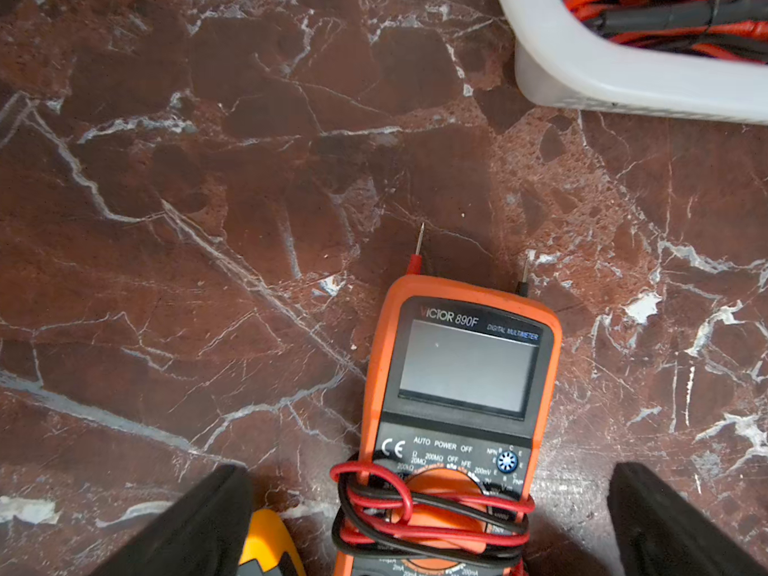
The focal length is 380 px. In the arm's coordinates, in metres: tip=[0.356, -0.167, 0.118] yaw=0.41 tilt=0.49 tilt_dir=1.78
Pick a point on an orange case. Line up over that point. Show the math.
Orange case: pixel (414, 284)
Where the gripper would land: (413, 399)
Gap right in the picture ≈ 0.000 m
Gap up in the picture ≈ 0.046 m
Picture right, in the arm's axes = (cos(yaw), sin(yaw)) = (cos(0.41), sin(0.41)) = (0.917, 0.399)
Picture up, in the arm's axes = (-sin(yaw), cos(yaw)) = (-0.399, 0.917)
Move = gap right * picture right + gap up * picture up = 0.000 * (0.917, 0.399) + 0.046 * (-0.399, 0.917) = (-0.018, 0.042) m
Target = tip + move = (0.356, -0.167) + (-0.018, 0.042) = (0.338, -0.125) m
Length of the move = sqrt((-0.018)^2 + 0.042^2) = 0.046 m
Lined up already (within 0.02 m)? 0.046 >= 0.02, so no
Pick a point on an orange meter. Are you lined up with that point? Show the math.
Orange meter: pixel (466, 347)
Where the gripper would land: (413, 399)
Gap right in the picture ≈ 0.022 m
Gap up in the picture ≈ 0.020 m
Picture right, in the arm's axes = (cos(yaw), sin(yaw)) = (cos(0.41), sin(0.41)) = (0.917, 0.399)
Picture up, in the arm's axes = (-sin(yaw), cos(yaw)) = (-0.399, 0.917)
Move = gap right * picture right + gap up * picture up = 0.022 * (0.917, 0.399) + 0.020 * (-0.399, 0.917) = (0.012, 0.027) m
Target = tip + move = (0.356, -0.167) + (0.012, 0.027) = (0.368, -0.140) m
Length of the move = sqrt(0.012^2 + 0.027^2) = 0.030 m
Lined up (within 0.02 m)? 0.030 >= 0.02, so no
